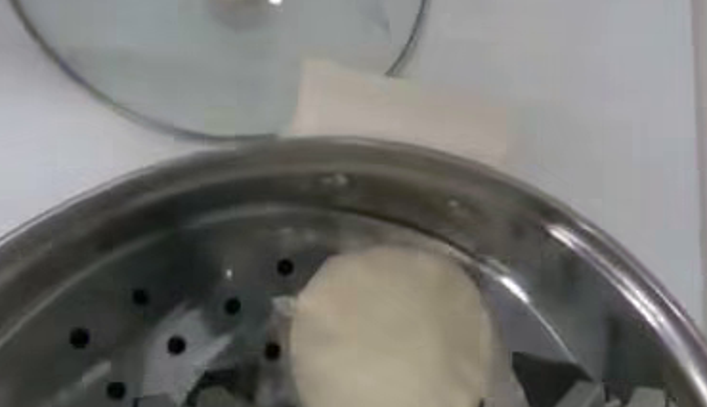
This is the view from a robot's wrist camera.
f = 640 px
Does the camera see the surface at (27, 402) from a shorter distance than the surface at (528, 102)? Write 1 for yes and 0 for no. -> 1
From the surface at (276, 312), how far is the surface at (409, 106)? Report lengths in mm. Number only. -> 98
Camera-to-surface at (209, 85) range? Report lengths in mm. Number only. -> 397
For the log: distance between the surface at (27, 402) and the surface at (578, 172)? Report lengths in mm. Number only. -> 350
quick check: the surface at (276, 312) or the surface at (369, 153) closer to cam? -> surface at (369, 153)
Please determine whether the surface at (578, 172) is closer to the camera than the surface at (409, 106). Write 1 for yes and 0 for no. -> 0
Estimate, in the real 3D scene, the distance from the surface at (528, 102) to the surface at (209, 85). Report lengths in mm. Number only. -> 210
